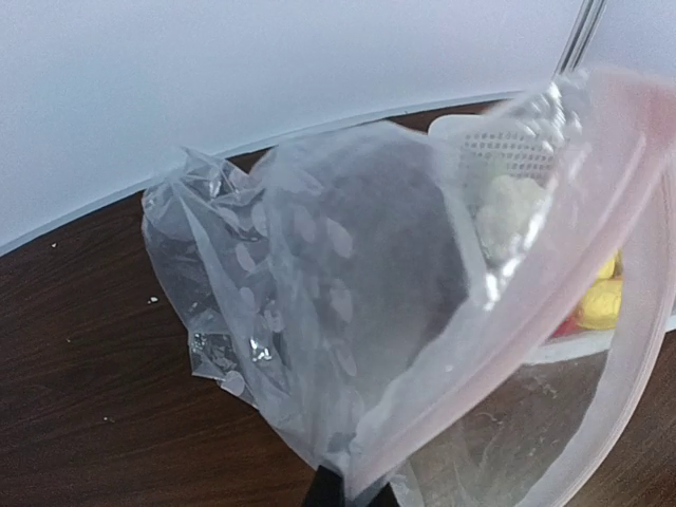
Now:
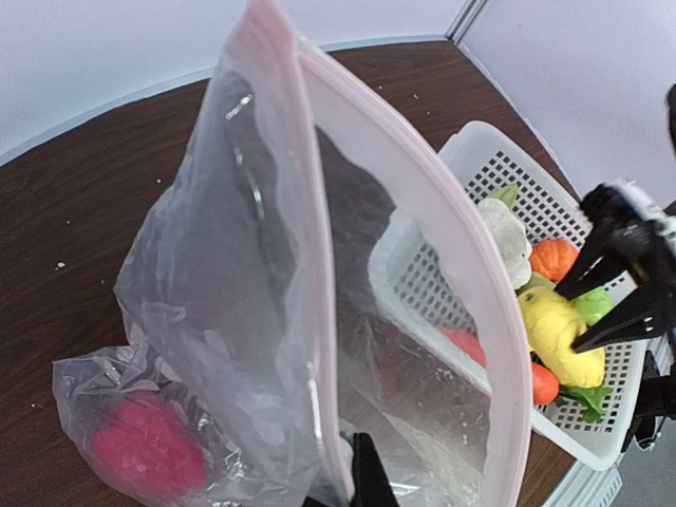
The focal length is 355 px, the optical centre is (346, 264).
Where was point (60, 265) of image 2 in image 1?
[153, 299]
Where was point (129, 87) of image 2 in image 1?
[232, 141]
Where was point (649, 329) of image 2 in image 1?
moved
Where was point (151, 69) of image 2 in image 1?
[253, 125]
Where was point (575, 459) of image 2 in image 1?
out of view
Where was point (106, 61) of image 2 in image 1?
[208, 116]
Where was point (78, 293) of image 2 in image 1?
[166, 327]
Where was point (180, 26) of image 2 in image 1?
[277, 85]
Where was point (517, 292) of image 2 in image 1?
hidden
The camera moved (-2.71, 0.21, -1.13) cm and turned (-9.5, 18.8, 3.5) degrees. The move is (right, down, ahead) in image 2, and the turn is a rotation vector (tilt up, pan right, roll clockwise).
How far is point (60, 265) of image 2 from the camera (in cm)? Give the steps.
Same point in image 1: (153, 299)
Lens distortion: too large to triangulate
Depth: about 27.9 cm
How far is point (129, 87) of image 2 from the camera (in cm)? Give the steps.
Same point in image 1: (232, 141)
Lens distortion: too large to triangulate
Depth: about 36.5 cm
